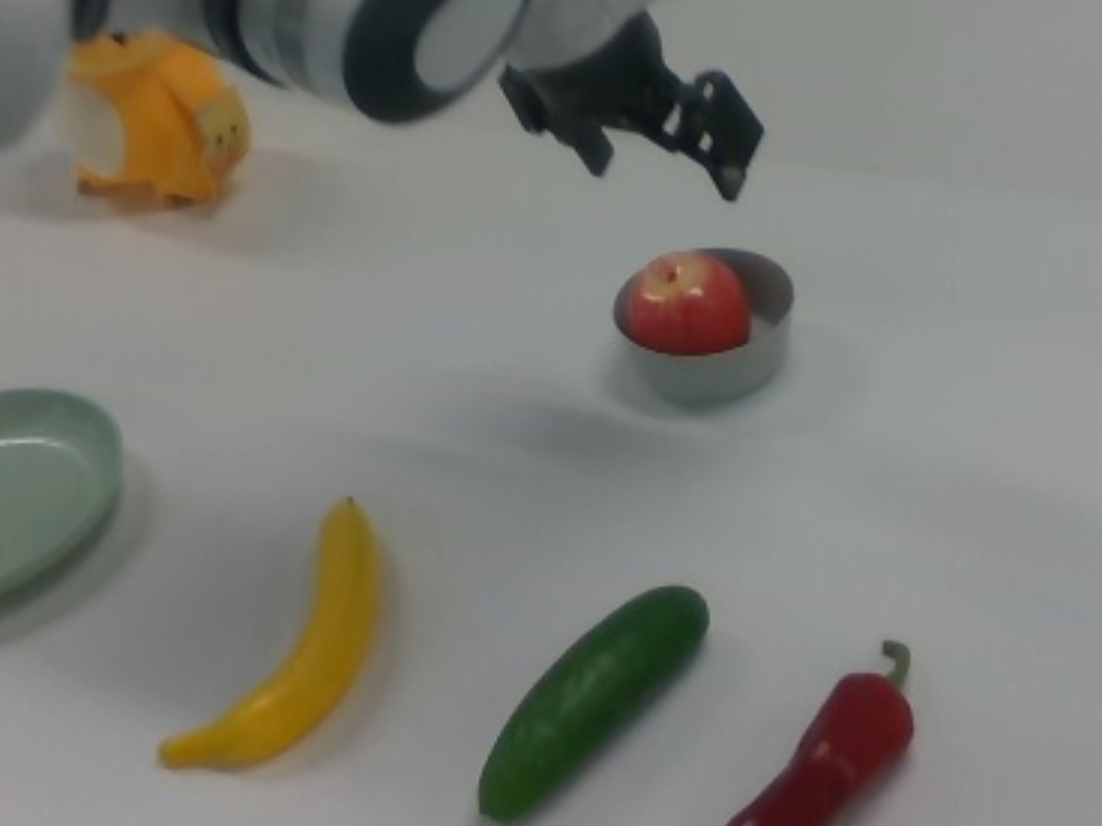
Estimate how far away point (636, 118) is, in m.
1.00
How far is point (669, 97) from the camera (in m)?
0.99
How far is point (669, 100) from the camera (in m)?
0.99
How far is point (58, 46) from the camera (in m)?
0.67
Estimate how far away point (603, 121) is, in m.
1.03
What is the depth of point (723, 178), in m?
1.04
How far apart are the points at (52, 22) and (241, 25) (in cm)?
18.6
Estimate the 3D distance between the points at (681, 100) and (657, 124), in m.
0.03
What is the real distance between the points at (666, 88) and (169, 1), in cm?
27.7
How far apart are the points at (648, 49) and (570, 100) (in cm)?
5.0
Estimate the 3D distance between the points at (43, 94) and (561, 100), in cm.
35.2
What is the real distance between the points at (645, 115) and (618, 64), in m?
0.06
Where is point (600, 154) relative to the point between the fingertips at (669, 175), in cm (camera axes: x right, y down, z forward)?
-4.1, -1.3, 1.3
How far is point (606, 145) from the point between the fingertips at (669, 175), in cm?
4.5
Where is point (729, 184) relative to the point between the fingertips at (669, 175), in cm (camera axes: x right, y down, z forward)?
3.3, 0.6, -3.9
